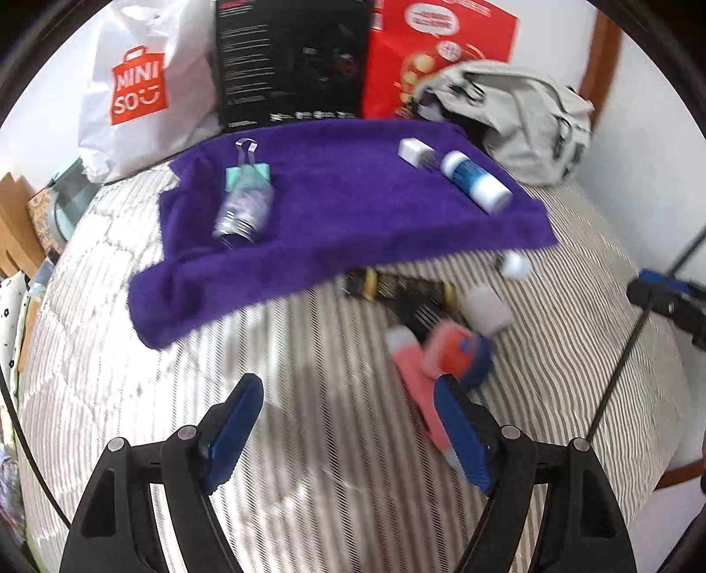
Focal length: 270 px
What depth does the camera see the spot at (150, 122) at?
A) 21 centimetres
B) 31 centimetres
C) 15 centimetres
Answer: A
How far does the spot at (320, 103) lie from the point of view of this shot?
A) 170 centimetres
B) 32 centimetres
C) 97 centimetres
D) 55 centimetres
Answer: B
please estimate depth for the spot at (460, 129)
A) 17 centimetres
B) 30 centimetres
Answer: B
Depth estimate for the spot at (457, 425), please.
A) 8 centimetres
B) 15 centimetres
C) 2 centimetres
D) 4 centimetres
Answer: A
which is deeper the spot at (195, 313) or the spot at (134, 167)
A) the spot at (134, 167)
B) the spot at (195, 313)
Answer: A
